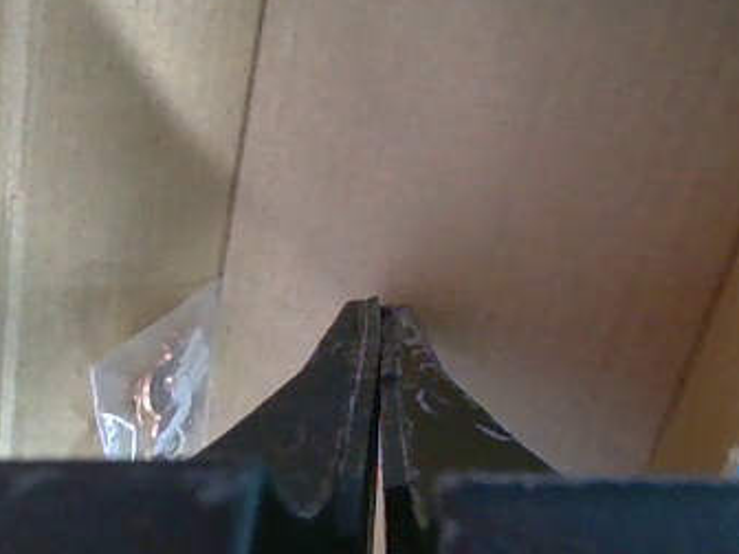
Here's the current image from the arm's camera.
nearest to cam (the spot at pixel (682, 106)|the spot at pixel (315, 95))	spot at pixel (682, 106)
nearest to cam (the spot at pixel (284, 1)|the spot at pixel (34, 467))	spot at pixel (34, 467)
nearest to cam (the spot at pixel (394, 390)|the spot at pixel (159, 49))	spot at pixel (394, 390)
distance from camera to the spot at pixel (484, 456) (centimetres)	8.4
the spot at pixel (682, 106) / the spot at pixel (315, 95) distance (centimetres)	6.8
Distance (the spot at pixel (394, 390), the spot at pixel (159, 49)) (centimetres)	8.4
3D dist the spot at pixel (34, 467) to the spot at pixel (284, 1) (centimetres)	13.3
